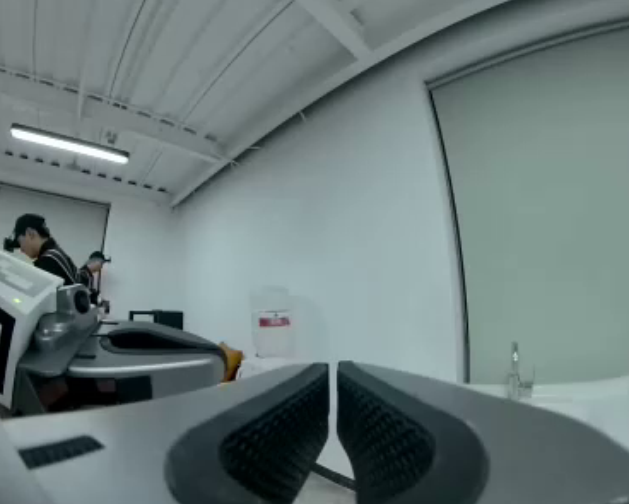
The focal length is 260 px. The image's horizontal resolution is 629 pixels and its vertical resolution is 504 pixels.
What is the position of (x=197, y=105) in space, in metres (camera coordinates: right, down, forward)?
(-1.073, -1.311, 2.045)

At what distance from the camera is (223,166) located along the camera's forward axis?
119.68 inches

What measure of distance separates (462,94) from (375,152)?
2.145ft

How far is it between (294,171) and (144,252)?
309.4 cm

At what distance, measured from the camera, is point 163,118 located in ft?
7.163

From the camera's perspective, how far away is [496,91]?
1.119 metres

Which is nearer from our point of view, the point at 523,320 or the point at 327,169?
the point at 523,320

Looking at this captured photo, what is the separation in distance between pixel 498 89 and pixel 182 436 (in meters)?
1.786

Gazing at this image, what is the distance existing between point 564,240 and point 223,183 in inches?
124.15

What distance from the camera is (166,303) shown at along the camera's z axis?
149.00 inches

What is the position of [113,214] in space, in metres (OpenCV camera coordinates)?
(-3.117, -0.549, 3.472)

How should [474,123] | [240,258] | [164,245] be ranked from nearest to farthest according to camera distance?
[474,123] → [240,258] → [164,245]

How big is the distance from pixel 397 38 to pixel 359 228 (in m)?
1.174

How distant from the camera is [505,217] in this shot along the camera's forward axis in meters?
1.077

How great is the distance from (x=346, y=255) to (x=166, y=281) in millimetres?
3448

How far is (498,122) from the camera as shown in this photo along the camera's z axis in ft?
3.658

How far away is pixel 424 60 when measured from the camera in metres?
1.283

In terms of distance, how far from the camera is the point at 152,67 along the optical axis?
156.3 centimetres

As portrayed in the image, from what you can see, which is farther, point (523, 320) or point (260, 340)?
point (260, 340)

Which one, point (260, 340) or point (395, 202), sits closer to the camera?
point (395, 202)

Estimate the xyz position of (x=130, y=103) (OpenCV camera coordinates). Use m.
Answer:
(-1.704, -1.334, 1.907)

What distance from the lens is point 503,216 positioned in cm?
108.2

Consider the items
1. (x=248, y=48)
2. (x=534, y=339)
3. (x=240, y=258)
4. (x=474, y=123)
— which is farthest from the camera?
(x=240, y=258)
